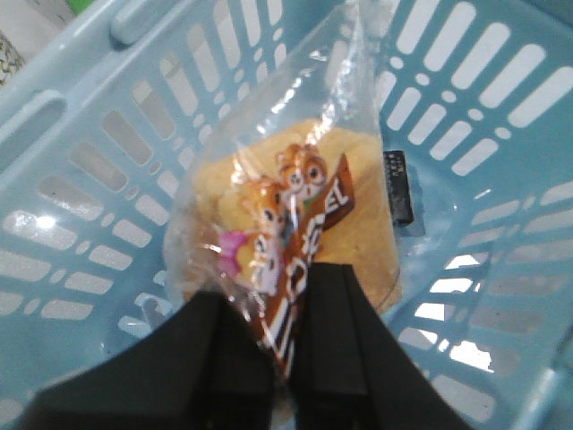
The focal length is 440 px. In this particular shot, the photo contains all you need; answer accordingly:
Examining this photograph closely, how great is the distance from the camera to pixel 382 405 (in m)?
0.067

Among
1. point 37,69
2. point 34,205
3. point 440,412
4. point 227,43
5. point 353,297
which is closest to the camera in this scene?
point 440,412

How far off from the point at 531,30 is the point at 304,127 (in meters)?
0.142

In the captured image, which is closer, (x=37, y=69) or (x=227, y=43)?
(x=37, y=69)

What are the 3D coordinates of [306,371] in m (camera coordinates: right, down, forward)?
(0.003, 0.031, 0.078)

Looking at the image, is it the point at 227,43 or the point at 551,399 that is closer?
the point at 551,399

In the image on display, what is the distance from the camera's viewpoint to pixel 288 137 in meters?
0.120

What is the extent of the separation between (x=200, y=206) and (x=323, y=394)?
5.6 cm

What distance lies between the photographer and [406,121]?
312 mm

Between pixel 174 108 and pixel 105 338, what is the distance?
175mm

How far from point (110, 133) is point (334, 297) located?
148 millimetres

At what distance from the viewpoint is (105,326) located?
1.001 feet

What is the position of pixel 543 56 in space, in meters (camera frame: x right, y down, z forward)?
(0.120, -0.065, 0.207)

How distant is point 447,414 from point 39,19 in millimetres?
430

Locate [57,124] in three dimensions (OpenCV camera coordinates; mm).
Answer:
(-90, -28, 174)

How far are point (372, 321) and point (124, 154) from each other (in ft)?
0.555

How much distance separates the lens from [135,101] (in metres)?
0.202

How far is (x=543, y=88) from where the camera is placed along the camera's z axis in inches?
8.68

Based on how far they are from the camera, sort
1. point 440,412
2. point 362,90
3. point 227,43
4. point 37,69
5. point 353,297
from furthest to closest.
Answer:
point 227,43, point 37,69, point 362,90, point 353,297, point 440,412

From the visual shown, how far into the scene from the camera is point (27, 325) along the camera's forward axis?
0.232 meters

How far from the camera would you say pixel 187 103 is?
239mm

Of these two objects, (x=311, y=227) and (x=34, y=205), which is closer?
(x=311, y=227)

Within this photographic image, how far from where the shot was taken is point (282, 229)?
102mm
